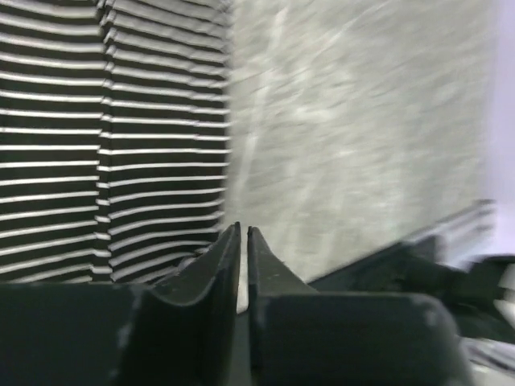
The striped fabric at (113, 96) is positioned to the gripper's left.
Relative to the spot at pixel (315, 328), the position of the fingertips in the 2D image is higher.
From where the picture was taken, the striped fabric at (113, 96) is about 7.6 inches away.
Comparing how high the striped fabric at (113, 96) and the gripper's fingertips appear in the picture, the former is higher.
